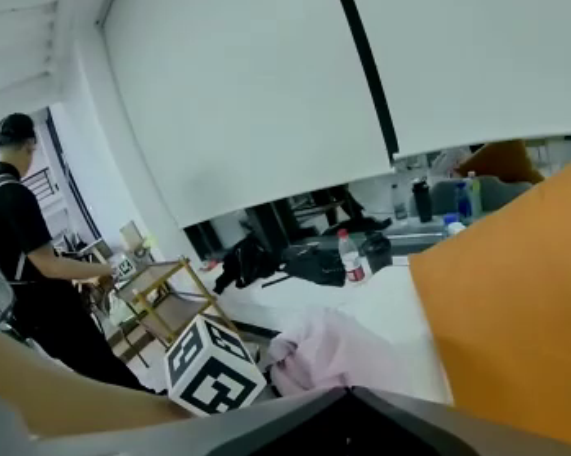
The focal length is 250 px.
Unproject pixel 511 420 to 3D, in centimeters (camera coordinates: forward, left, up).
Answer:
(20.7, -34.0, -29.6)

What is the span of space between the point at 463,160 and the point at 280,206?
103.7 cm

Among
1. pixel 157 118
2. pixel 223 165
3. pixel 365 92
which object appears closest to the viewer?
pixel 365 92

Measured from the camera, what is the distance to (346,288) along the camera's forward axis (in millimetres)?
906

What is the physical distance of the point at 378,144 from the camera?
2.426 ft

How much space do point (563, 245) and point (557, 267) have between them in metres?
0.030

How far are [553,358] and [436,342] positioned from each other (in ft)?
0.738

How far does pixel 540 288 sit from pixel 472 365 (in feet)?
0.596

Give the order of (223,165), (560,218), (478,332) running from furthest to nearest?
(223,165) → (478,332) → (560,218)

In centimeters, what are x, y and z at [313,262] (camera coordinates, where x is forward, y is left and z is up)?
(111.1, -12.2, -15.2)

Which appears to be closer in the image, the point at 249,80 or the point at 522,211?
the point at 522,211

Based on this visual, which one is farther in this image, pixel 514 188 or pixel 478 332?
pixel 514 188

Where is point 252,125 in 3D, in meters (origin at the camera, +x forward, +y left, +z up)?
(1.051, 0.143, 0.425)

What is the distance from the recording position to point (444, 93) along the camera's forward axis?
0.558 m

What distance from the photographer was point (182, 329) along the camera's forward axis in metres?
1.053

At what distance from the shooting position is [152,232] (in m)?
1.906

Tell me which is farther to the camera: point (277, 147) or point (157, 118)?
point (157, 118)

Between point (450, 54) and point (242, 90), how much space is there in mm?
768

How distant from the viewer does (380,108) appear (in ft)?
2.288

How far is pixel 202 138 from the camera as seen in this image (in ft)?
4.311

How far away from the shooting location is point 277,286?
1206 mm

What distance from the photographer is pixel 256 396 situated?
0.672 feet

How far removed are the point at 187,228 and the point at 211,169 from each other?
2.859 ft
